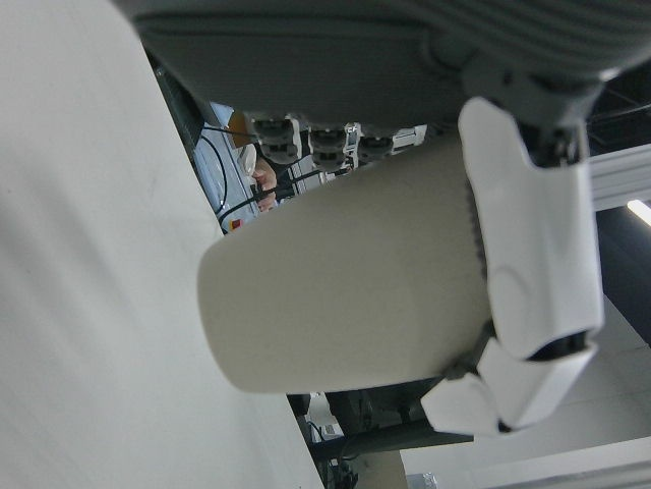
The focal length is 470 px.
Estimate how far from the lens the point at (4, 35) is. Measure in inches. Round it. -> About 11 in.
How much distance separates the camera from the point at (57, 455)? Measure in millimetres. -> About 252 mm.
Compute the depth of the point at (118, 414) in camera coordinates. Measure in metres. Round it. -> About 0.31 m.
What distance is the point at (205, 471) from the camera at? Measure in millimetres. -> About 422 mm.
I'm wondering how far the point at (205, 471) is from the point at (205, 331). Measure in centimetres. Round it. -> About 35 cm.
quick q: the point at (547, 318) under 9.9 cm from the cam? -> Yes.
